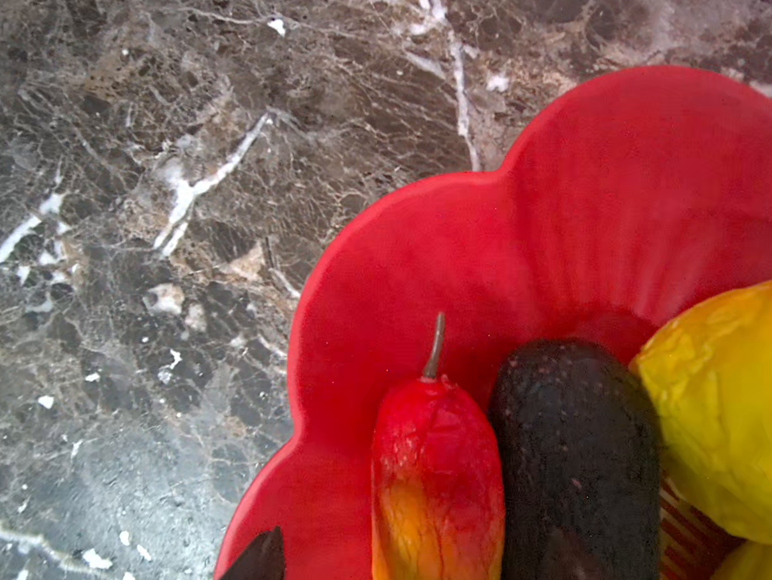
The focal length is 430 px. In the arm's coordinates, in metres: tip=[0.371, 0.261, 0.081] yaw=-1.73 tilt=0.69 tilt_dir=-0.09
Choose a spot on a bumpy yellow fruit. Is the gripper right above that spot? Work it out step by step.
Bumpy yellow fruit: pixel (753, 371)
Spot straight below the gripper: (410, 526)
Error right in the picture: about 0.081 m
Error up in the picture: about 0.035 m
Picture right, in the arm's axes = (cos(yaw), sin(yaw)) = (cos(-1.73), sin(-1.73)) = (-0.159, -0.987)
Picture up, in the arm's axes = (-sin(yaw), cos(yaw)) = (0.987, -0.159)
Move = error right * picture right + error up * picture up = 0.081 * (-0.159, -0.987) + 0.035 * (0.987, -0.159) = (0.022, -0.086) m
Target = tip + move = (0.371, 0.261) + (0.022, -0.086) = (0.393, 0.175) m
Length of the move = sqrt(0.022^2 + (-0.086)^2) = 0.089 m
Lined up (within 0.02 m)? 0.089 >= 0.02, so no
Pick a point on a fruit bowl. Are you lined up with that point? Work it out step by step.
Fruit bowl: pixel (664, 193)
Spot straight below the gripper: (410, 526)
Error right in the picture: about 0.085 m
Error up in the picture: about 0.092 m
Picture right, in the arm's axes = (cos(yaw), sin(yaw)) = (cos(-1.73), sin(-1.73)) = (-0.159, -0.987)
Picture up, in the arm's axes = (-sin(yaw), cos(yaw)) = (0.987, -0.159)
Move = error right * picture right + error up * picture up = 0.085 * (-0.159, -0.987) + 0.092 * (0.987, -0.159) = (0.077, -0.099) m
Target = tip + move = (0.371, 0.261) + (0.077, -0.099) = (0.448, 0.162) m
Length of the move = sqrt(0.077^2 + (-0.099)^2) = 0.125 m
Lined up (within 0.02 m)? 0.125 >= 0.02, so no
